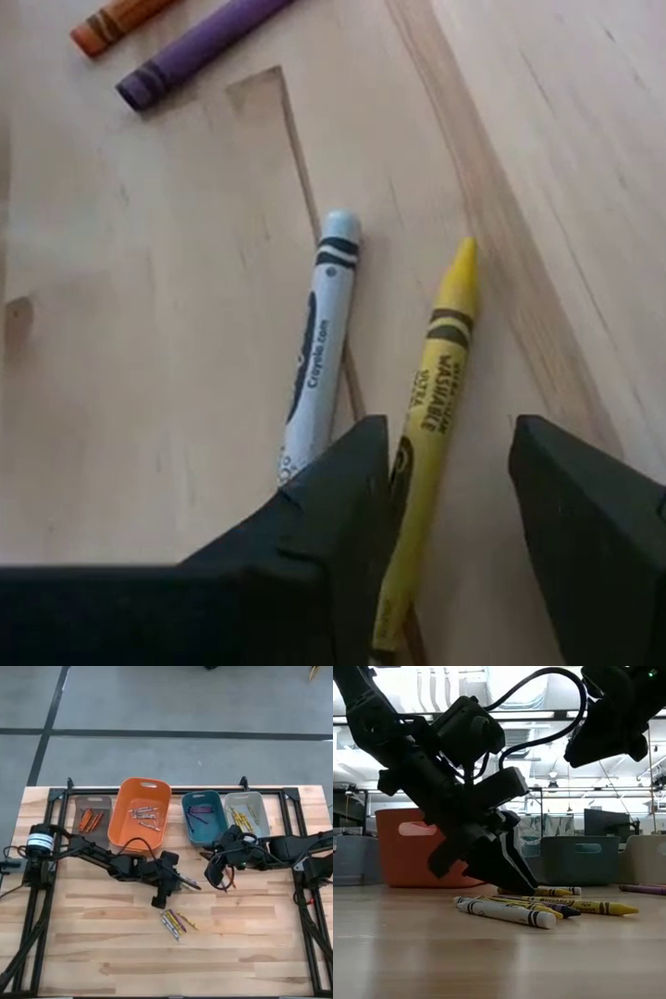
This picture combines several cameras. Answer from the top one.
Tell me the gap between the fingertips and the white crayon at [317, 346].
3.4 cm
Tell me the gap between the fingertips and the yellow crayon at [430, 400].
0.9 cm
